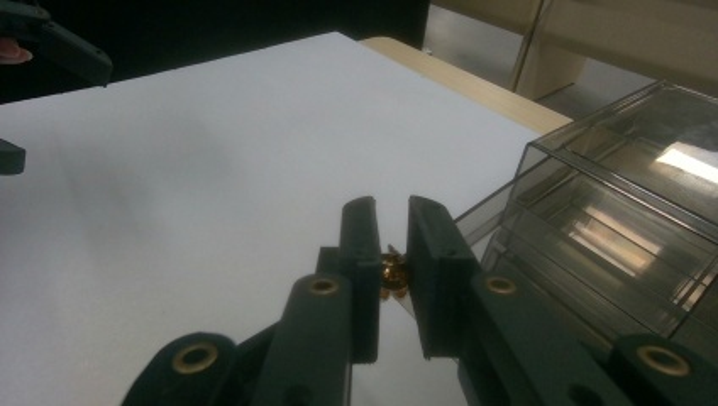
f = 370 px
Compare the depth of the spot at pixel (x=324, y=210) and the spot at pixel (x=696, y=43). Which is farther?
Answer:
The spot at pixel (x=696, y=43), it's more distant.
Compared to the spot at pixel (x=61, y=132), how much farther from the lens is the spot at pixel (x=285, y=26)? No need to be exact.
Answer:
Roughly 58 centimetres farther from the camera.
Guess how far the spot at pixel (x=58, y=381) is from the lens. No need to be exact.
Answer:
It's 19 centimetres away.
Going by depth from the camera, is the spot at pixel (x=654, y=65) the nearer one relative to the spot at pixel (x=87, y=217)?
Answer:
No
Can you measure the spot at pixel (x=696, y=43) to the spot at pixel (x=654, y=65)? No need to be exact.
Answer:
~12 centimetres
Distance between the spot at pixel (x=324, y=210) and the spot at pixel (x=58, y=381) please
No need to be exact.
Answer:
Close to 18 centimetres.
